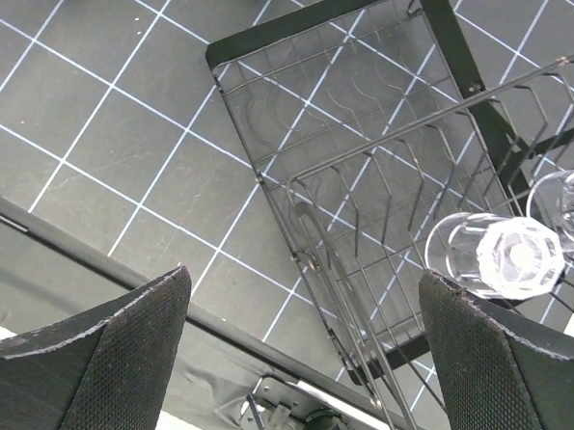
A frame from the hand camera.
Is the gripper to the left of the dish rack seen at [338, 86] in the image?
Yes
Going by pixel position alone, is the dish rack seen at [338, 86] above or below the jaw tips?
Above
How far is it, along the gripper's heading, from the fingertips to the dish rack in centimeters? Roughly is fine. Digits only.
37
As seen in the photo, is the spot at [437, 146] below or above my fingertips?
Above
